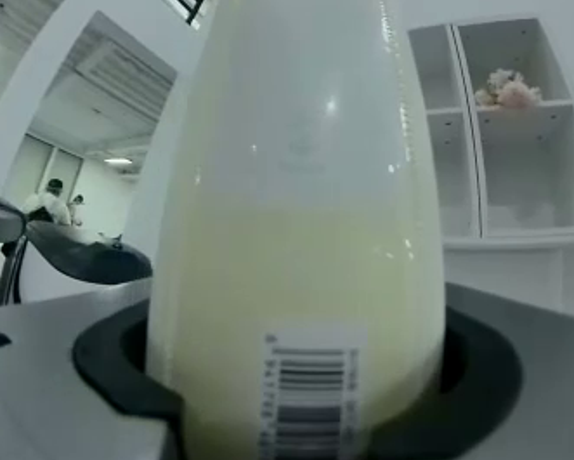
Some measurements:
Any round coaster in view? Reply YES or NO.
NO.
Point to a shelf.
519,160
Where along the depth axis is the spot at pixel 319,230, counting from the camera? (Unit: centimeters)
5.7 cm.
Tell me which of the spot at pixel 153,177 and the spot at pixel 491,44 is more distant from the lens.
The spot at pixel 153,177.
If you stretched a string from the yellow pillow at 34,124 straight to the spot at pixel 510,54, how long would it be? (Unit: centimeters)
No yellow pillow in view.
